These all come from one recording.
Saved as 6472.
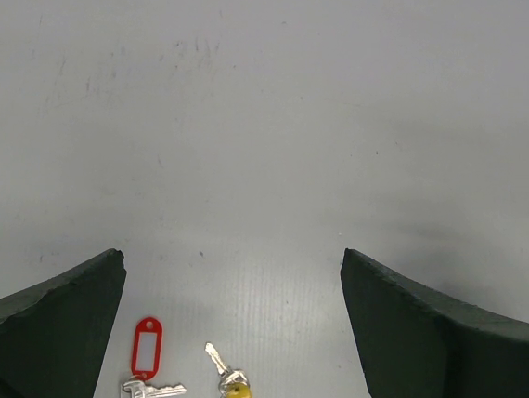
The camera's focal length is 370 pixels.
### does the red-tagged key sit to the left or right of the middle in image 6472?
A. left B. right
A.

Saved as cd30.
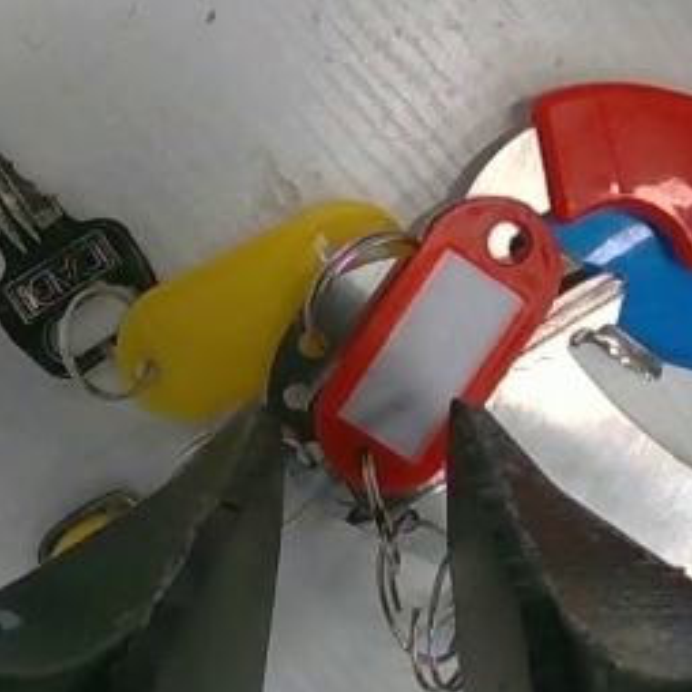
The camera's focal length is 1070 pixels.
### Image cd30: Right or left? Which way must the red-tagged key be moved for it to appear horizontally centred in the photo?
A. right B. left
B.

